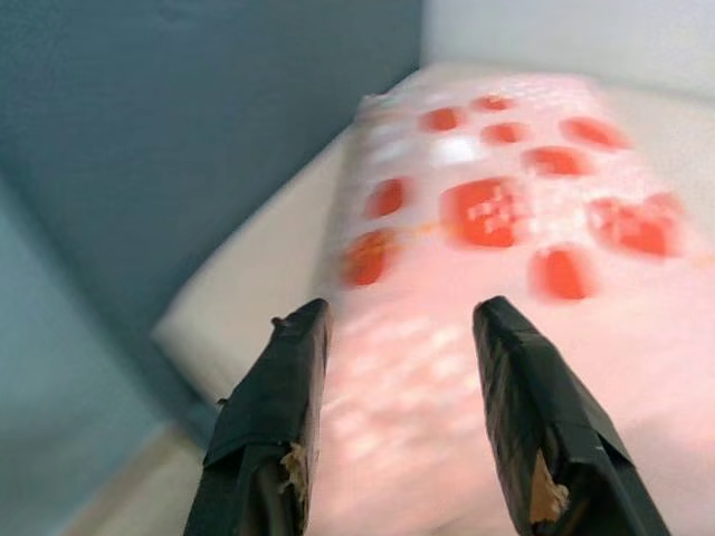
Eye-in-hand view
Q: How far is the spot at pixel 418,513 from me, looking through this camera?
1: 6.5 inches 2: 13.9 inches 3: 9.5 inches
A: 3: 9.5 inches
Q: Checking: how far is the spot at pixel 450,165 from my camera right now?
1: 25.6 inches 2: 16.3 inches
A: 2: 16.3 inches
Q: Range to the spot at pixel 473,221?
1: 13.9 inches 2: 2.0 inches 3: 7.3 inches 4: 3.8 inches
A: 1: 13.9 inches
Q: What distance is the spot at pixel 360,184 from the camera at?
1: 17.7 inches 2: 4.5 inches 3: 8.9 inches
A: 1: 17.7 inches
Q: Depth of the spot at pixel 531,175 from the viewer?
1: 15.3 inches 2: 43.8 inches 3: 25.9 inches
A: 1: 15.3 inches
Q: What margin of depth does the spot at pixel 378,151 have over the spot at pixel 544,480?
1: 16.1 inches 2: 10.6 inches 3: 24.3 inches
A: 1: 16.1 inches
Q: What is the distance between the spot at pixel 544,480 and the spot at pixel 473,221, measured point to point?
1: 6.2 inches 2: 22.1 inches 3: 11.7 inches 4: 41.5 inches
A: 3: 11.7 inches
